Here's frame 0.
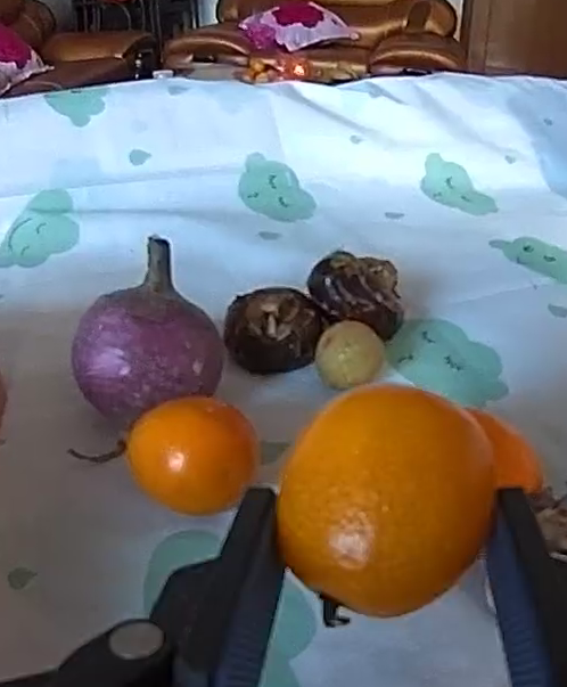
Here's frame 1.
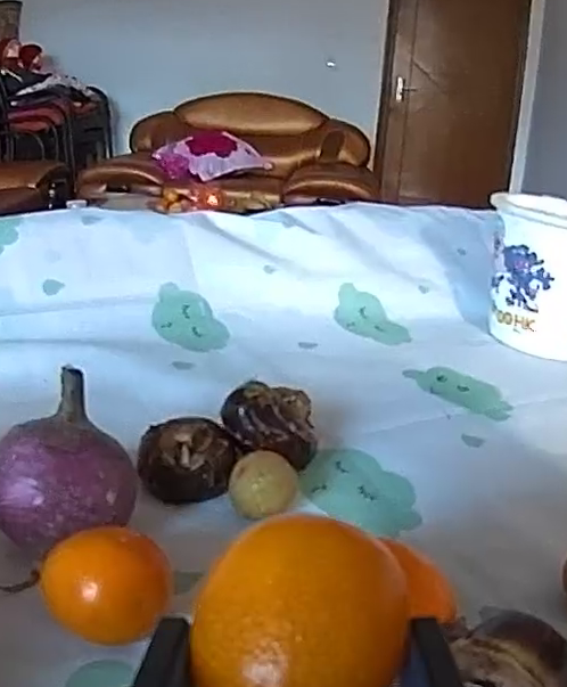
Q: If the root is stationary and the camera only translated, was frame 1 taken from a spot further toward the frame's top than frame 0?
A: yes
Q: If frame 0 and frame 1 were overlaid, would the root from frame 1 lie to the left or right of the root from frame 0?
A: left
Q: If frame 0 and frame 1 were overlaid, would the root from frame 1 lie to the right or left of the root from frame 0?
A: left
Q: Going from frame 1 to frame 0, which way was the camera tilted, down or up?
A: down
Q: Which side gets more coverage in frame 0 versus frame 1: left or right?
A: left
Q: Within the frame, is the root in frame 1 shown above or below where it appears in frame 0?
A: below
